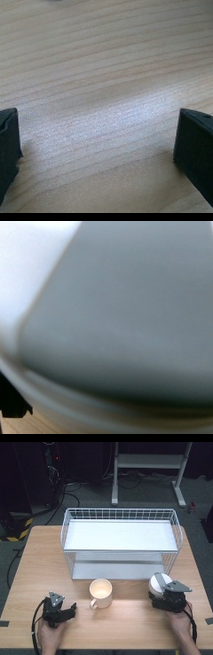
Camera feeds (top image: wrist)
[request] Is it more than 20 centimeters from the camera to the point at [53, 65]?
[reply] no
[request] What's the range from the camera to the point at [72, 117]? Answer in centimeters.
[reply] 11.4 centimeters
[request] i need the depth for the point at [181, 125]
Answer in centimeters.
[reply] 9.1 centimeters
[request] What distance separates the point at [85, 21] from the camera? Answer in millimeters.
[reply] 149 millimeters
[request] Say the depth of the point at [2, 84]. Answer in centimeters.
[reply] 11.8 centimeters
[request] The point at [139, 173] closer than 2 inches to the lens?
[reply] no
